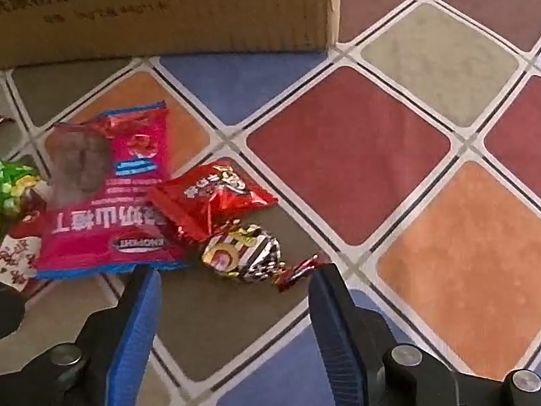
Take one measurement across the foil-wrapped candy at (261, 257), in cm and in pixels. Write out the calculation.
Actual span ≈ 1.7 cm
Opposite edges: (256, 282), (268, 232)
Apparent span = sqrt((268 - 256)^2 + (282 - 232)^2) = 51 px
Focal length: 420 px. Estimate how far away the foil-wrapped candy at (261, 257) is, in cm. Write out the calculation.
Depth = focal length * actual span / apparent span = 420 * 1.7 / 51 = 14.0 cm
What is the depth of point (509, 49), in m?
0.19
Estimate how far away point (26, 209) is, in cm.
16.1
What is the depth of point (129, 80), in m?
0.21
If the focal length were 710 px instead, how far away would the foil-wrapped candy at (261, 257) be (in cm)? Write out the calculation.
Depth = focal length * actual span / apparent span = 710 * 1.7 / 51 = 23.7 cm
